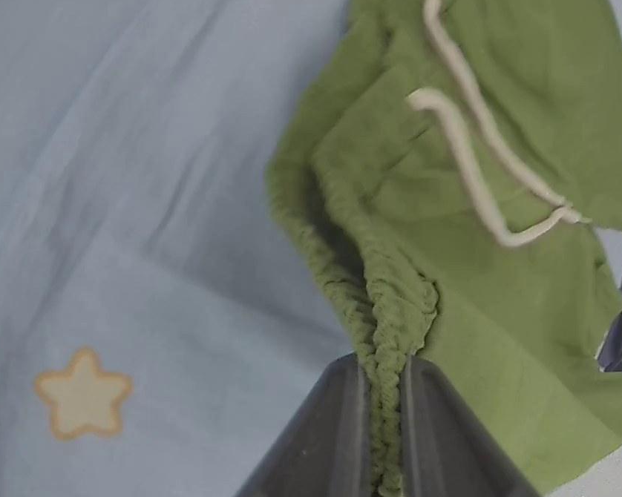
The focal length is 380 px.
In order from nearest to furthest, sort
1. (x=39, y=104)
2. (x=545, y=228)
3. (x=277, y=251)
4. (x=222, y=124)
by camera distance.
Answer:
1. (x=39, y=104)
2. (x=222, y=124)
3. (x=277, y=251)
4. (x=545, y=228)

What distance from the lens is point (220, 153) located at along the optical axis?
0.453ft

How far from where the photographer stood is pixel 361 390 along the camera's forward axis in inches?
3.28

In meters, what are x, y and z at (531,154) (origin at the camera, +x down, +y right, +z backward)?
(-0.054, 0.136, -0.208)

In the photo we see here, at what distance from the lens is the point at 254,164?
0.478 feet

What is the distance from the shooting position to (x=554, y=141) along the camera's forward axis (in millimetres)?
222

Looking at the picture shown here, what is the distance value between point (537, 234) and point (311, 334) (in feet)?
0.534

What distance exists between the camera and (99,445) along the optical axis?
0.457 feet

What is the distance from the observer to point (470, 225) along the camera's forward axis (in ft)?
0.651

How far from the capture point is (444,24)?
0.152 metres

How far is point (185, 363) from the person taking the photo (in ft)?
0.496

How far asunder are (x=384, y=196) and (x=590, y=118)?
9.82 inches

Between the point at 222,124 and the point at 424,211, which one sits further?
the point at 424,211

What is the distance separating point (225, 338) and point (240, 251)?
3.6 cm

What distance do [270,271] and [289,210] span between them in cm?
4.0

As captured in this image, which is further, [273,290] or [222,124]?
[273,290]

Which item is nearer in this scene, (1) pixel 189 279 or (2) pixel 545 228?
(1) pixel 189 279

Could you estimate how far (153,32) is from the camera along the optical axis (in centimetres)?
11.3

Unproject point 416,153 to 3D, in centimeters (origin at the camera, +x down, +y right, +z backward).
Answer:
(-4.0, 4.4, -15.5)

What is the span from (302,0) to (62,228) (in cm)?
12.2

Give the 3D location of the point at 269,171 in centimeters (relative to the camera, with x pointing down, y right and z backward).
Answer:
(-2.7, -1.5, -13.7)

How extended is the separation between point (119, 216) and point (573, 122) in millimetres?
293

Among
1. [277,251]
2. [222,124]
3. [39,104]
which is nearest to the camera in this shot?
[39,104]
